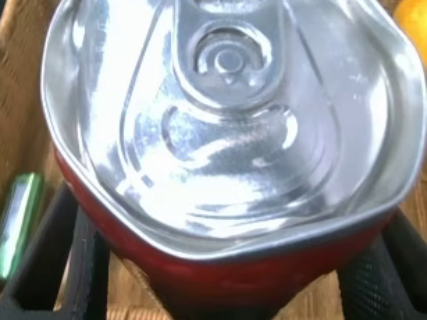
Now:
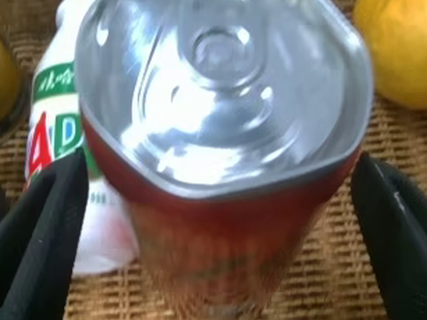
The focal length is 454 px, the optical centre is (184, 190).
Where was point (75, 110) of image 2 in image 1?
hidden
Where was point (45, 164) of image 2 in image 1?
hidden
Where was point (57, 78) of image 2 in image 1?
hidden
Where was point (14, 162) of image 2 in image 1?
hidden
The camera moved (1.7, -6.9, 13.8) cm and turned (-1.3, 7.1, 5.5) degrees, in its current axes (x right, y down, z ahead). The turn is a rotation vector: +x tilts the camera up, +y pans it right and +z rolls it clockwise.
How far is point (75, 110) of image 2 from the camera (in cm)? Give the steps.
In image 1: hidden, so can't triangulate
Depth ~ 19.9 cm
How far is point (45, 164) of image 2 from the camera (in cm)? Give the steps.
In image 1: hidden, so can't triangulate
Depth ~ 19.4 cm
